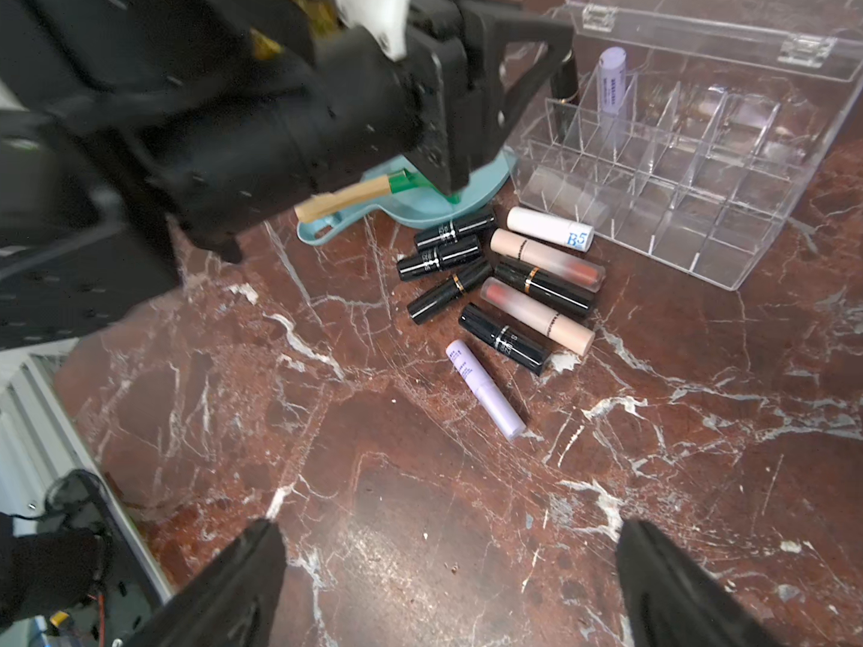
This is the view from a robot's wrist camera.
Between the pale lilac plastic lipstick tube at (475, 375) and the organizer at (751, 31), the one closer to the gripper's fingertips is the pale lilac plastic lipstick tube.
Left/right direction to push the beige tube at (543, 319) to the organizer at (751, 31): right.
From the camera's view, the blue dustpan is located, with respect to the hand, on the left.
